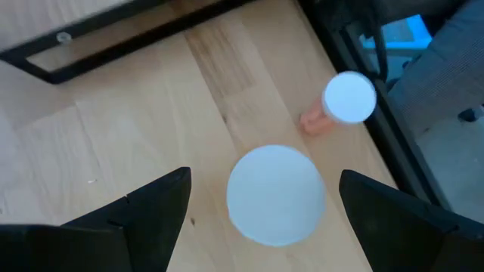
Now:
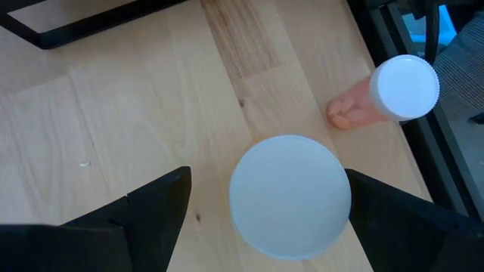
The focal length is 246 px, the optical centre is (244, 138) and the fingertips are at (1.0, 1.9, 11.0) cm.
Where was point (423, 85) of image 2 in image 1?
[361, 96]
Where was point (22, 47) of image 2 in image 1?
[35, 83]
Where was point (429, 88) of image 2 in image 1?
[368, 98]
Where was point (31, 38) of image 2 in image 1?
[43, 75]
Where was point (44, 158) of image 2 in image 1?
[56, 177]
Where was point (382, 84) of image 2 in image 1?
[329, 97]
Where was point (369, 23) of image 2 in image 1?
[331, 44]
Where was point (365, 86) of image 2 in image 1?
[319, 99]
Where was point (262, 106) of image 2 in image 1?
[242, 120]
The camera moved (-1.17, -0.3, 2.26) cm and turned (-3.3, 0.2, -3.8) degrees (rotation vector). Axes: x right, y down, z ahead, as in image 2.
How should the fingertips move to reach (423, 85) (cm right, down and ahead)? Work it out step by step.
Same point in image 1: (361, 96)
Lens distortion: small
Without the rotation = (361, 96) rotated by (3.3, -0.2, 3.8) degrees = (364, 89)
Disparity in x = 364 - 423 = -59 px
Pixels from centre = 364 - 244 = 120 px
Depth = (focal length * move right - pixels from centre * move ahead) / disparity = (246 * (-1.17) - 120 * 2.26) / (-59) = (-287.82 - 271.2) / (-59) = -559.02 / (-59) = 9.5 cm
Right of the camera = (x - centre x) * depth / focal length = (423 - 244) * 9.5 / 246 = 6.9 cm
Down from the camera = (y - centre y) * depth / focal length = (85 - 138) * 9.5 / 246 = -2.0 cm
Offset = (right, down, depth) - fingertips = (6.9, -2.0, 9.5) - (1.0, 1.9, 11.0) = (5.9, -3.9, -1.5) cm
Between the fingers? no
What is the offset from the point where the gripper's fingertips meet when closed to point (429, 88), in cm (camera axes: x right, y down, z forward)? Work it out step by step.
Same point in image 1: (368, 98)
Lens distortion: small
Without the rotation = (368, 98) rotated by (3.3, -0.2, 3.8) degrees = (371, 92)
Disparity in x = 371 - 429 = -58 px
Pixels from centre = 371 - 244 = 127 px
Depth = (focal length * move right - pixels from centre * move ahead) / disparity = (246 * (-1.17) - 127 * 2.26) / (-58) = (-287.82 - 287.02) / (-58) = -574.84 / (-58) = 9.9 cm
Right of the camera = (x - centre x) * depth / focal length = (429 - 244) * 9.9 / 246 = 7.4 cm
Down from the camera = (y - centre y) * depth / focal length = (88 - 138) * 9.9 / 246 = -2.0 cm
Offset = (right, down, depth) - fingertips = (7.4, -2.0, 9.9) - (1.0, 1.9, 11.0) = (6.4, -3.9, -1.1) cm
Between the fingers? no
